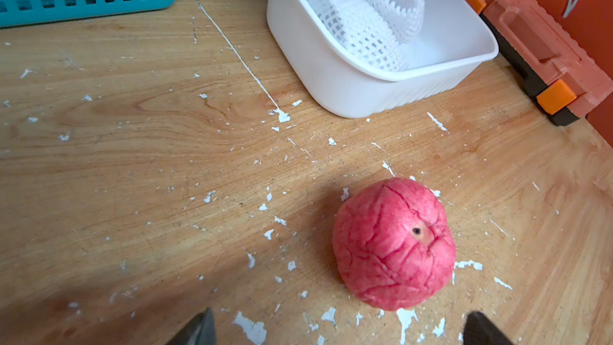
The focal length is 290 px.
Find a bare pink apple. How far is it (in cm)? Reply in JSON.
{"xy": [393, 243], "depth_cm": 14.5}
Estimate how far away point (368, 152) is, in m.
0.252
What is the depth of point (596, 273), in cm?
30.3
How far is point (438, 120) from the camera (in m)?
0.321
